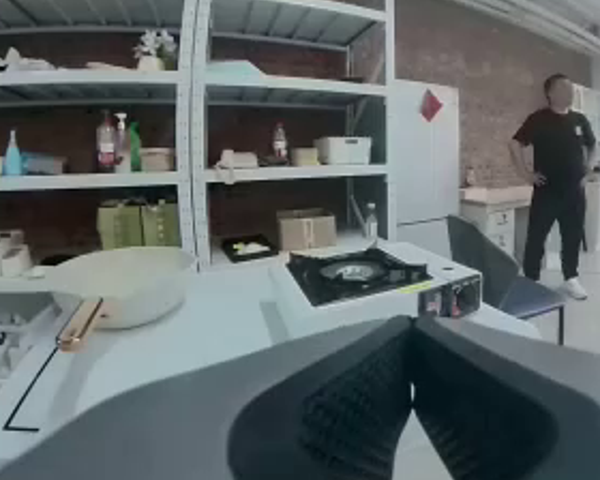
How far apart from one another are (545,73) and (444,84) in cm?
170.3

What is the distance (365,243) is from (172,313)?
1.257 meters

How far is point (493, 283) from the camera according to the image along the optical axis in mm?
1124

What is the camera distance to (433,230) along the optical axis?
6.229 ft

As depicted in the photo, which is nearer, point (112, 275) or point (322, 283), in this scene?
point (322, 283)

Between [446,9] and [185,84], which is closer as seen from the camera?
[185,84]

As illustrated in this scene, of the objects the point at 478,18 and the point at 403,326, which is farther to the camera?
the point at 478,18

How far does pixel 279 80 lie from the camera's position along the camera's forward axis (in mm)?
1403

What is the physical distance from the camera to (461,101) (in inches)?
96.24

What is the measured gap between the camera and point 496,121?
260.4 centimetres

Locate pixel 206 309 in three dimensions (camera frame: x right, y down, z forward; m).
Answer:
(-0.190, 0.142, 0.694)

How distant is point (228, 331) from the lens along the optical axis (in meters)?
0.610

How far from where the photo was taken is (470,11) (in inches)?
88.89

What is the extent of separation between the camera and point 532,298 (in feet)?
4.119

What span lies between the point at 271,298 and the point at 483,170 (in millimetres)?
2730

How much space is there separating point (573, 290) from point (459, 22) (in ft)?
8.421

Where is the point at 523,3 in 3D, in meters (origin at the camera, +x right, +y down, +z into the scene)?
(1.898, -2.089, 1.896)

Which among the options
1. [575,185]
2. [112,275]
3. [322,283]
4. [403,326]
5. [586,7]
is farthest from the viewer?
[586,7]

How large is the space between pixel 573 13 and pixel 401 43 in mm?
2705

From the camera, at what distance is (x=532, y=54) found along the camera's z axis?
256.5 cm

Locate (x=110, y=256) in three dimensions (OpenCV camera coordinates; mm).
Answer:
(-457, 52, 793)

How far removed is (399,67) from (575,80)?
2.954 m

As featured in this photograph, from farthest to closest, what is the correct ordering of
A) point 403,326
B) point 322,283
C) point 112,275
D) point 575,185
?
point 575,185
point 112,275
point 322,283
point 403,326
